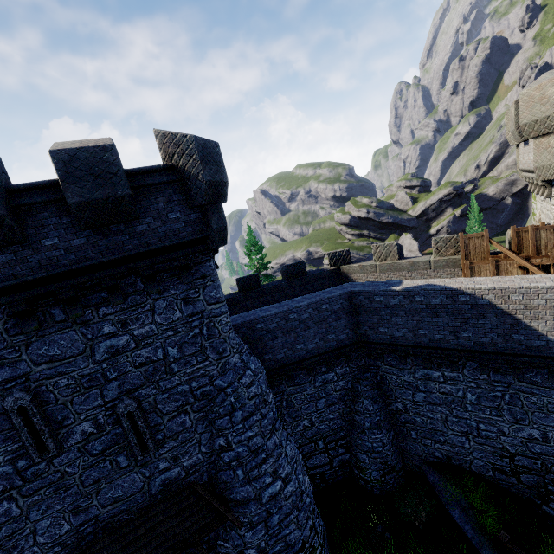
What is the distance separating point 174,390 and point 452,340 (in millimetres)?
10466

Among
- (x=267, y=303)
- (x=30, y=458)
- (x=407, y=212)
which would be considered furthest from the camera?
(x=407, y=212)

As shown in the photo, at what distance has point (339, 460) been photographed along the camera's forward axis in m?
14.9

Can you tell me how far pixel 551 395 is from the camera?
10125 mm

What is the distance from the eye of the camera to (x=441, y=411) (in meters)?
12.6

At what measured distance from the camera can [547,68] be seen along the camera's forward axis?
6888 cm

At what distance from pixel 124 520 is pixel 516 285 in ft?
48.7

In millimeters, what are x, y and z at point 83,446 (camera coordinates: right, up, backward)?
(-5588, -4887, -8000)

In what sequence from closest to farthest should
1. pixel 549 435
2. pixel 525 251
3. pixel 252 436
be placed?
pixel 252 436
pixel 549 435
pixel 525 251

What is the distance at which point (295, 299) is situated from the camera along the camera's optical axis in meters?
12.9

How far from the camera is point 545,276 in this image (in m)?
9.34

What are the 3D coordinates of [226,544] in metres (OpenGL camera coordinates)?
(-1.85, -9.76, -10.09)

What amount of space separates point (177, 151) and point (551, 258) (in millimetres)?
14590

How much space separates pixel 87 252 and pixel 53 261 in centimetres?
76

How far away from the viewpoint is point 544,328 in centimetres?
921

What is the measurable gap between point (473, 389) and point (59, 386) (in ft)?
48.5

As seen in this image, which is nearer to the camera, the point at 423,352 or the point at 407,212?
the point at 423,352

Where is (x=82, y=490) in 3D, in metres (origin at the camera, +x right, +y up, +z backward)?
(-5.70, -6.26, -8.12)

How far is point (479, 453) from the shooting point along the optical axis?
1227 centimetres

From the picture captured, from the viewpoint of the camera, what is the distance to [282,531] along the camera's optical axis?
33.7ft

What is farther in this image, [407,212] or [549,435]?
[407,212]

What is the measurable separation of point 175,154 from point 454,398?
14386mm
